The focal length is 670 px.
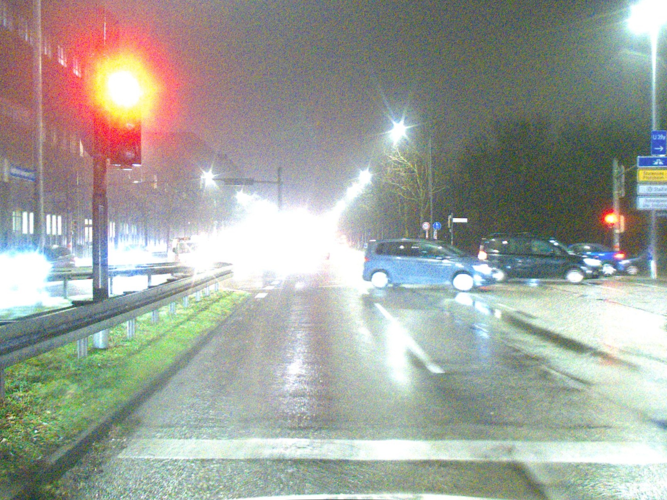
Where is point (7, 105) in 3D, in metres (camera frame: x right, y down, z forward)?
(-27.39, -11.60, 56.72)

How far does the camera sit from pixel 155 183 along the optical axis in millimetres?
45041

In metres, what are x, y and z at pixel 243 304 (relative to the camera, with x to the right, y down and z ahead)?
(-2.07, 1.19, 15.50)

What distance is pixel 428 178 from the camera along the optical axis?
57.7 meters

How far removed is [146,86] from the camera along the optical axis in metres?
8.53

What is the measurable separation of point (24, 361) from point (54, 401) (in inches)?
25.9

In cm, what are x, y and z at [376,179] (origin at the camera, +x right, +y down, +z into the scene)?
(432, -675, 6728)

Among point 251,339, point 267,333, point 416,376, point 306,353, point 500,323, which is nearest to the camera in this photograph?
point 416,376

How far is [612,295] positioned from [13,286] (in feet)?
51.7

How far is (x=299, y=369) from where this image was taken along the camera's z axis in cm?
846

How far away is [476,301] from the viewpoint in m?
18.4

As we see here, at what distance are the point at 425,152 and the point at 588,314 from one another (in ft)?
149

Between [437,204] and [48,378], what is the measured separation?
47776 millimetres

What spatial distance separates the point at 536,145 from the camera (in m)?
69.6

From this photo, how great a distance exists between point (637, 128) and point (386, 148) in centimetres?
3321

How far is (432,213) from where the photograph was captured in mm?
52844

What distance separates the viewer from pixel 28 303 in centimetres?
1454

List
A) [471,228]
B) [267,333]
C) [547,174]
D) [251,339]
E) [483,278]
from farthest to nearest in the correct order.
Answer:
[547,174] > [471,228] > [483,278] > [267,333] > [251,339]

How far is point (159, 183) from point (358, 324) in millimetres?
34597

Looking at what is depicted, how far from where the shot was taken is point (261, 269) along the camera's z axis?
138 ft

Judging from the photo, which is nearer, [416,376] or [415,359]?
[416,376]

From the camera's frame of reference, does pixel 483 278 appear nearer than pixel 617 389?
No

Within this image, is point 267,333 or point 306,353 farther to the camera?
point 267,333
